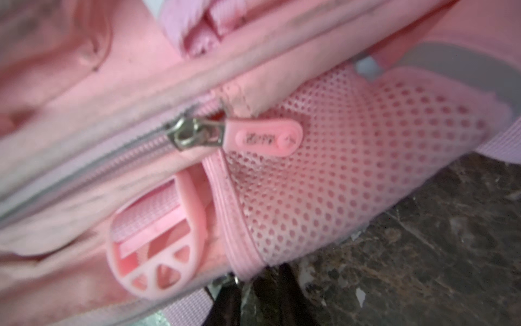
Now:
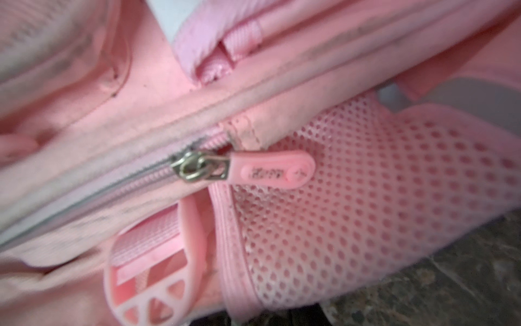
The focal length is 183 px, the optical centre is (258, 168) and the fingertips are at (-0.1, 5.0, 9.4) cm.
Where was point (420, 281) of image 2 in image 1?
[387, 240]
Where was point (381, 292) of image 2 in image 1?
[353, 251]
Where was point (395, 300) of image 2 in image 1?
[366, 257]
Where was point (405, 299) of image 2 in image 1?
[375, 256]
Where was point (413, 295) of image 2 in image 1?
[382, 252]
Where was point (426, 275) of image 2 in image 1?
[393, 233]
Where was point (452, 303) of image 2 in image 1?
[415, 256]
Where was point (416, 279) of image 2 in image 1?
[384, 238]
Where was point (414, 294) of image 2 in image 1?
[382, 251]
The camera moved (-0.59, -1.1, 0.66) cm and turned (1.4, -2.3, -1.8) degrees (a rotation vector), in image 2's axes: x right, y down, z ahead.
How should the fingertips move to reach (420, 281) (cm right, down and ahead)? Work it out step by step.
Same point in image 1: (387, 240)
Lens distortion: small
Without the rotation = (387, 240) rotated by (-1.4, 2.3, 1.8) degrees = (397, 252)
Shift in y = 252 − 281 = -29 px
Pixels from centre = 252 − 168 = 84 px
Depth = (focal length × move down − pixels from centre × move ahead) ÷ shift = (183 × (-1.1) − 84 × 0.66) ÷ (-29) = (-201.3 − 55.44) ÷ (-29) = -256.74 ÷ (-29) = 8.9 cm
Right of the camera ≈ 7.9 cm
Down from the camera ≈ 5.1 cm
Offset = (right, down, depth) − fingertips = (7.9, 5.1, 8.9) − (-0.1, 5.0, 9.4) = (8.0, 0.1, -0.5) cm
Would the fingertips close on that exact spot? no
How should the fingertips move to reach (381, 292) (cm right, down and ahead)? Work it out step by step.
Same point in image 1: (353, 251)
Lens distortion: small
Without the rotation = (353, 251) rotated by (-1.4, 2.3, 1.8) degrees = (361, 262)
Shift in y = 262 − 292 = -30 px
Pixels from centre = 262 − 168 = 94 px
Depth = (focal length × move down − pixels from centre × move ahead) ÷ shift = (183 × (-1.1) − 94 × 0.66) ÷ (-30) = (-201.3 − 62.04) ÷ (-30) = -263.34 ÷ (-30) = 8.8 cm
Right of the camera ≈ 5.9 cm
Down from the camera ≈ 5.6 cm
Offset = (right, down, depth) − fingertips = (5.9, 5.6, 8.8) − (-0.1, 5.0, 9.4) = (6.0, 0.6, -0.6) cm
Would the fingertips close on that exact spot? no
